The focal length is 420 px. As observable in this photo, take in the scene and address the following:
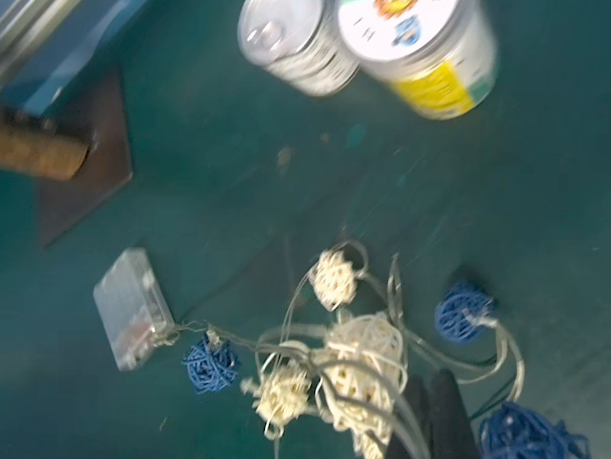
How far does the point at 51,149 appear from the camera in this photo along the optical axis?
49.5 centimetres

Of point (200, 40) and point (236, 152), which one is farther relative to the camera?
point (200, 40)

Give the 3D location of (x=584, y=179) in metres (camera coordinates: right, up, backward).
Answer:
(0.169, 0.027, -0.224)

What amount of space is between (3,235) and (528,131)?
23.06 inches

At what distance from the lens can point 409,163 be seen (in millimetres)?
297

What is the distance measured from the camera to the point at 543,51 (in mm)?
246

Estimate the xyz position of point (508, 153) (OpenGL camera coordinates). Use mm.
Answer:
(134, 46, -253)

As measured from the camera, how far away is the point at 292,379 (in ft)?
1.08

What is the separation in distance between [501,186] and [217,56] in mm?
308

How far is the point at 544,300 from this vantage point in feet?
0.76

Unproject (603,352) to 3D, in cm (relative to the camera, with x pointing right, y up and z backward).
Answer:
(16.4, -6.5, -21.0)

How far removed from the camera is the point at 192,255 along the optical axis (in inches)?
16.15

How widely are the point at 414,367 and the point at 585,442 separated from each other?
0.10 meters

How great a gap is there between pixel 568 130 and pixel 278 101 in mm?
243

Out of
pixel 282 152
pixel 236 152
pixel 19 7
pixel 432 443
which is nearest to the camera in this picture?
pixel 432 443

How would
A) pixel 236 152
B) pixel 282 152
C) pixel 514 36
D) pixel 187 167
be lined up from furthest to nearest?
pixel 187 167
pixel 236 152
pixel 282 152
pixel 514 36

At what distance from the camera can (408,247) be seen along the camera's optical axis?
0.29 m

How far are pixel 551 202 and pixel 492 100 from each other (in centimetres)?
7.9

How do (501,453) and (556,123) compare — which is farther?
(556,123)

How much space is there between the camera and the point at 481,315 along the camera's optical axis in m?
0.25

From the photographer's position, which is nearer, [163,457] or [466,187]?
[466,187]

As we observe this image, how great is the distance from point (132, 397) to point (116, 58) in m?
0.34

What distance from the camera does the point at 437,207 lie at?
10.99 inches
